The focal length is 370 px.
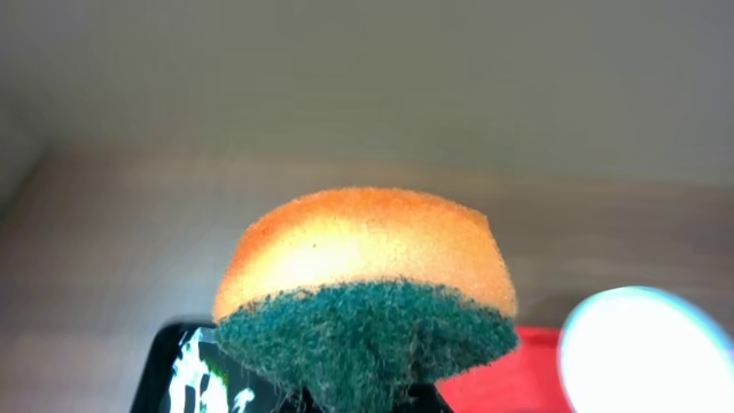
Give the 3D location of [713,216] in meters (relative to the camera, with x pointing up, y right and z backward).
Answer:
(-0.012, 0.481, -0.512)

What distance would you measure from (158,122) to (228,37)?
190 millimetres

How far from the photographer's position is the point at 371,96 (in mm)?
436

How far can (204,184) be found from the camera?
50.8cm

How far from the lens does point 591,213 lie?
50.7cm

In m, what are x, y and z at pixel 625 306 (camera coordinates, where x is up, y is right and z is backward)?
(-0.111, 0.288, -0.411)

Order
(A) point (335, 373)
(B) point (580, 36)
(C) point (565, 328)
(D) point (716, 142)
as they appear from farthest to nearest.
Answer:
1. (D) point (716, 142)
2. (C) point (565, 328)
3. (B) point (580, 36)
4. (A) point (335, 373)

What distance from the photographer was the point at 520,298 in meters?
0.441

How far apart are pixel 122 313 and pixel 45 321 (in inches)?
3.17

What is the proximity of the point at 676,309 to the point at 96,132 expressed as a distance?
2.504ft

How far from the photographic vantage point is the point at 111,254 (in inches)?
17.73

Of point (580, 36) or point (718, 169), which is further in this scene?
point (718, 169)

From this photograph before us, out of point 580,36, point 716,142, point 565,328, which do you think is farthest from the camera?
point 716,142

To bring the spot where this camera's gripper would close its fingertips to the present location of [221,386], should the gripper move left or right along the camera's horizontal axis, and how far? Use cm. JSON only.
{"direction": "left", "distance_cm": 14.8}

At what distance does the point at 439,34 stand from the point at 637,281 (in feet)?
1.258

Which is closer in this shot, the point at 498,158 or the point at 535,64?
the point at 535,64

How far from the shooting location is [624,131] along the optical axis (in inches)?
18.15

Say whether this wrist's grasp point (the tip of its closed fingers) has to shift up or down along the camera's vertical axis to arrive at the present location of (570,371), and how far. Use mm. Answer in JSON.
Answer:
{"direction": "down", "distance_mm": 133}

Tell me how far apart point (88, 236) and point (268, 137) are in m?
0.256

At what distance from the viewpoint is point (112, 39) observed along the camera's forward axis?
387 mm

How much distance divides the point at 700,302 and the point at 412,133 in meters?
0.407

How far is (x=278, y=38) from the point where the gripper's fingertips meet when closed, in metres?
0.359

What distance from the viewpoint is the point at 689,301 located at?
44.8cm

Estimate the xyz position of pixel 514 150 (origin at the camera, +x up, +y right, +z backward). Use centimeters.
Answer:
(7.7, 19.9, -50.5)

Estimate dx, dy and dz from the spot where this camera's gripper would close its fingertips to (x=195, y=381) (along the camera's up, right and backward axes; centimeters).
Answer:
(-14.6, -17.6, -28.5)

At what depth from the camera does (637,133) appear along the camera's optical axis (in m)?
0.462

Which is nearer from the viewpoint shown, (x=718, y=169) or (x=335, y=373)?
(x=335, y=373)
